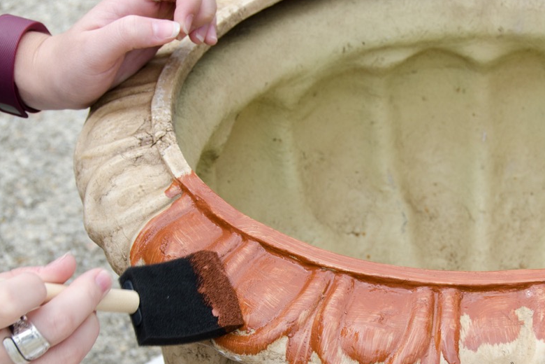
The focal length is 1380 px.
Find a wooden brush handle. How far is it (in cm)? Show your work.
Position in the image: (107, 301)
Edges: (45, 288), (137, 304)
Size in pixels = √((137 - 45)² + (304 - 288)²) = 93 px
Real size ≈ 4.1 cm
Depth = focal length × real size / size in pixels = 1380 × 4.1 / 93 = 60.8 cm
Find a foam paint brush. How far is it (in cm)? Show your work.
Position in the image: (174, 300)
Edges: (47, 297), (238, 303)
Size in pixels = √((238 - 47)² + (303 - 297)²) = 191 px
Real size ≈ 8.6 cm
Depth = focal length × real size / size in pixels = 1380 × 8.6 / 191 = 62.1 cm
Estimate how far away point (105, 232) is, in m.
0.656
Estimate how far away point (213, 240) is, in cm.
63.5
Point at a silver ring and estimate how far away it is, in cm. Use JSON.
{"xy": [25, 342], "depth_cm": 58.9}
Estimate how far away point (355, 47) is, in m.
0.826
